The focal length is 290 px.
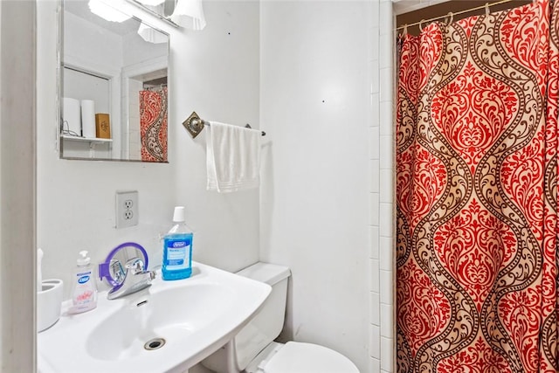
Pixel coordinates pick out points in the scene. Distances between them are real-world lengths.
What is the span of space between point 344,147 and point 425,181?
37cm

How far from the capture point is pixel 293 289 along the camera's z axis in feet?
4.85

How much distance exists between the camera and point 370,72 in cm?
124

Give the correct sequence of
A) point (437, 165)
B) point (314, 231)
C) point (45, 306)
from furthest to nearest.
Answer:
point (314, 231) → point (437, 165) → point (45, 306)

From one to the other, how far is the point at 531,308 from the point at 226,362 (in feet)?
3.61

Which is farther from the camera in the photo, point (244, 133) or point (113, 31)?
point (244, 133)

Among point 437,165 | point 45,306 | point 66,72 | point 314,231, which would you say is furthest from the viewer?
point 314,231

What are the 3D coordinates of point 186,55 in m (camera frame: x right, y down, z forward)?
(-0.37, -0.52, 1.15)

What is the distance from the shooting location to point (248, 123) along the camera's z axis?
147cm

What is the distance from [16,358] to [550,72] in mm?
1428

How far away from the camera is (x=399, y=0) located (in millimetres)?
1183

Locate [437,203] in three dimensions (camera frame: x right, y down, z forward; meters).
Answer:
(0.63, 0.07, 1.15)

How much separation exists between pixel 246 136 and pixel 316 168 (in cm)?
36

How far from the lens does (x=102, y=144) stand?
34.3 inches

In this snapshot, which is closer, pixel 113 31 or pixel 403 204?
pixel 113 31

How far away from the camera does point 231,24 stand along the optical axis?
1.38m

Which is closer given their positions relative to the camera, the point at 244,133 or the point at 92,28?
the point at 92,28

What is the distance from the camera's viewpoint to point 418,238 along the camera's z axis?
47.3 inches

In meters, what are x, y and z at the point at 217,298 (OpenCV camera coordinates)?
(-0.20, 0.36, 0.94)

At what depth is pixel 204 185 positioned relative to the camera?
123 cm

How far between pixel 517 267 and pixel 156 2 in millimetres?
1608

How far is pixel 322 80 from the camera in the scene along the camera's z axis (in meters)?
1.37

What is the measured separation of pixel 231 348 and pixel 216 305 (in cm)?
27
